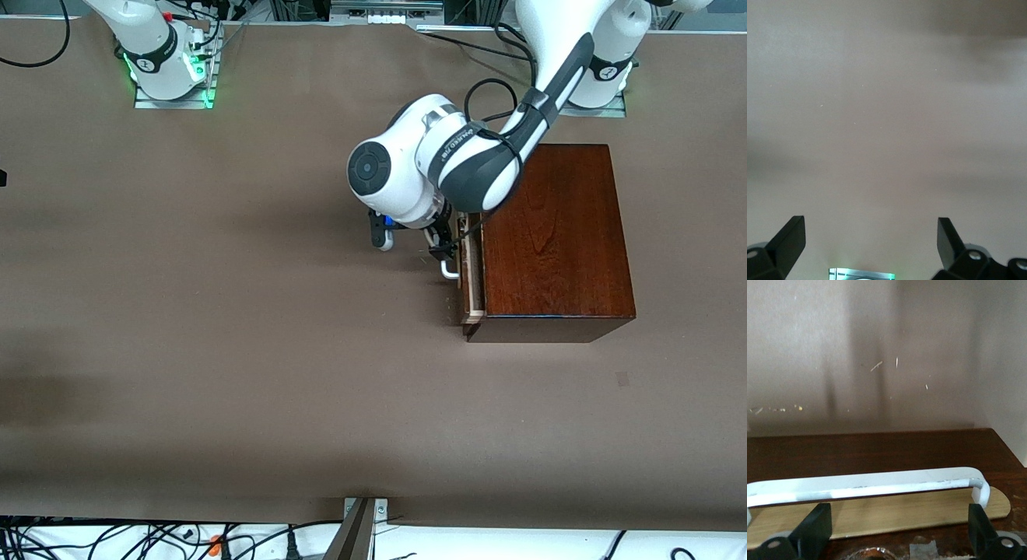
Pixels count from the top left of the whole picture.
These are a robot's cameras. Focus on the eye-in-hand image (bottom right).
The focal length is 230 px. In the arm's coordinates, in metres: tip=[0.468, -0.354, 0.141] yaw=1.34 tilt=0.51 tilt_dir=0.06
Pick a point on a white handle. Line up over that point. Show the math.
White handle: at (856, 482)
Going straight down, the gripper lands at: (887, 407)
Gap right in the image ≈ -0.027 m
Gap up in the image ≈ 0.029 m, ignoring height (the point only appears below the landing spot because of the viewpoint)
Image right, in the arm's axes = (cos(yaw), sin(yaw)) = (cos(1.34), sin(1.34)) = (0.229, 0.973)
Image up, in the arm's axes = (-sin(yaw), cos(yaw)) = (-0.973, 0.229)
Move = gap right × image right + gap up × image up = -0.027 × (0.229, 0.973) + 0.029 × (-0.973, 0.229) = (-0.034, -0.020) m
Goal = tip + move = (0.468, -0.354) + (-0.034, -0.020) = (0.434, -0.374) m
Distance to move = √((-0.034)² + (-0.020)²) = 0.039 m
Already lined up (within 0.02 m)? 0.039 ≥ 0.02, so no
